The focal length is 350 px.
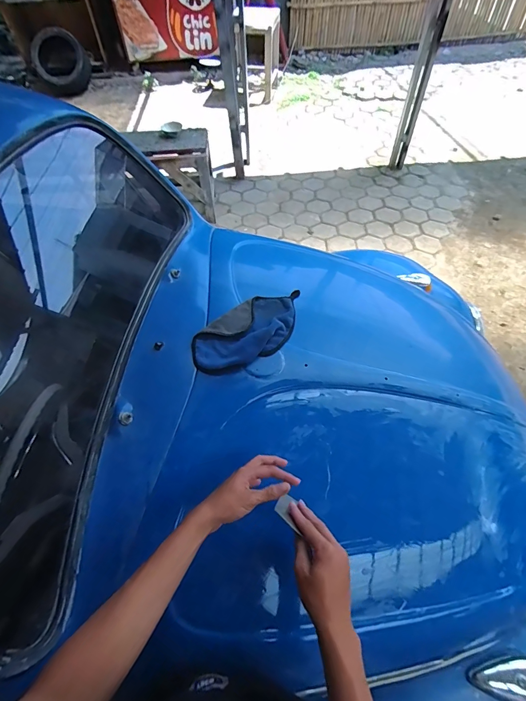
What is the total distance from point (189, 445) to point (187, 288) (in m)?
0.39

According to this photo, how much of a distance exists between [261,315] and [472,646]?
0.74 m

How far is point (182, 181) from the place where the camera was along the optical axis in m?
2.25

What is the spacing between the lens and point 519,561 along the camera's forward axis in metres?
0.68

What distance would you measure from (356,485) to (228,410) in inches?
11.06

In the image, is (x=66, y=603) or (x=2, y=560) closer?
(x=66, y=603)

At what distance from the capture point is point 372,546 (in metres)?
0.62

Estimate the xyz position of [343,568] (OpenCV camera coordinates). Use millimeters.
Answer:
(107, 291, 465)

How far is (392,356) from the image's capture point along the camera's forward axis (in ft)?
2.68

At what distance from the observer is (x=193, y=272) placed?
35.60 inches

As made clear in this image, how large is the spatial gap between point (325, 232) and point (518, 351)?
135.0cm

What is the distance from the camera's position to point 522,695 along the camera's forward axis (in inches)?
23.36

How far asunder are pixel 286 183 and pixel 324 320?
7.158ft

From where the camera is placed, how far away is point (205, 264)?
942 mm

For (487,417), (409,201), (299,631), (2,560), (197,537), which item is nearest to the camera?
(197,537)

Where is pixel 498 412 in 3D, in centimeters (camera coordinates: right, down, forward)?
(56.6, 14.9, 83.9)

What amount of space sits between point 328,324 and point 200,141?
1.87 meters

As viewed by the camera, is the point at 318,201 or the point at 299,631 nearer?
the point at 299,631

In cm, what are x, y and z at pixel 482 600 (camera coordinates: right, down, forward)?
(39.2, 44.8, 62.3)

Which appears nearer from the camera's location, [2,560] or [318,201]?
[2,560]

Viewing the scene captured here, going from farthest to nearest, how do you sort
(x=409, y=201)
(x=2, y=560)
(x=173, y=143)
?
(x=409, y=201) > (x=173, y=143) > (x=2, y=560)

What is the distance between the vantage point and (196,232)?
3.340 feet

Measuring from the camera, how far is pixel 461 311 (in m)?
1.20
